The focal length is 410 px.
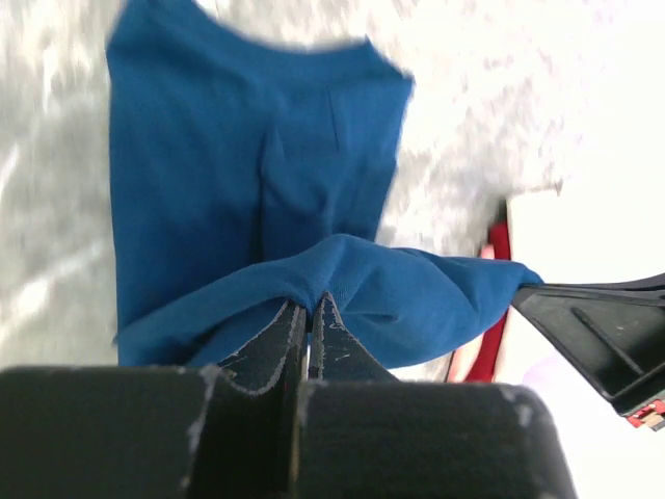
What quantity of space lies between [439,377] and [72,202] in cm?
48.9

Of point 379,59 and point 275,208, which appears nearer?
point 275,208

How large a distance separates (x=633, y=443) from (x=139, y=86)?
0.815 meters

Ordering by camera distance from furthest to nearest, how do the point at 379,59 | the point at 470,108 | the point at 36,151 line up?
1. the point at 470,108
2. the point at 379,59
3. the point at 36,151

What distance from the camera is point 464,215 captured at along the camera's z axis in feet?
1.549

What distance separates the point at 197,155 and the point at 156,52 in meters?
0.058

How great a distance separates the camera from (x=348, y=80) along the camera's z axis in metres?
0.293

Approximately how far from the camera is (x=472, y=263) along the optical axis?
9.35 inches

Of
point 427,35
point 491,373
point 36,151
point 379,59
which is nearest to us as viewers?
point 36,151

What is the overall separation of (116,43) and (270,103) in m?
0.092

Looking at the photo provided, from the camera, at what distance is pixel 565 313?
240 millimetres

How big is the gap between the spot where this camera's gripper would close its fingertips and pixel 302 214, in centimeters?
14.9

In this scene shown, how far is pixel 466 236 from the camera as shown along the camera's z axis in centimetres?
48.8

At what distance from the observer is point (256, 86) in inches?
9.88

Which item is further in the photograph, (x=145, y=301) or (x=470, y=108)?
(x=470, y=108)

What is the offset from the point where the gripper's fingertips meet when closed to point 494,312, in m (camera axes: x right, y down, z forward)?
(0.102, 0.018, 0.089)

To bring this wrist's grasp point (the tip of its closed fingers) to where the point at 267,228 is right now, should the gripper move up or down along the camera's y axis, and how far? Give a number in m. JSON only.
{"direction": "up", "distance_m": 0.034}

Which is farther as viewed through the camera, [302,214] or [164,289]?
[302,214]

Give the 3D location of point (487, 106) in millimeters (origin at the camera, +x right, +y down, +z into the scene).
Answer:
(168, -156, 433)

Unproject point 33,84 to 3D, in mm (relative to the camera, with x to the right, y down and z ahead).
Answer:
(-137, -77, 185)

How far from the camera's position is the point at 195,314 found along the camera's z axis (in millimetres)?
198

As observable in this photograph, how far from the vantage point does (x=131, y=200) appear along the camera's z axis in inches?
8.96

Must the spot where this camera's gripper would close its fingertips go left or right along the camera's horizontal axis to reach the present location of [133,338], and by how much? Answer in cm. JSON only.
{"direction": "left", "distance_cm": 10.6}

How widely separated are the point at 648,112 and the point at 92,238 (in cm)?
75.0

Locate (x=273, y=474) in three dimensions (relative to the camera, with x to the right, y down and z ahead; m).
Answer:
(-0.009, 0.036, 0.065)

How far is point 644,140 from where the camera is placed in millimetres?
611

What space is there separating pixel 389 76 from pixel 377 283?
0.204 m
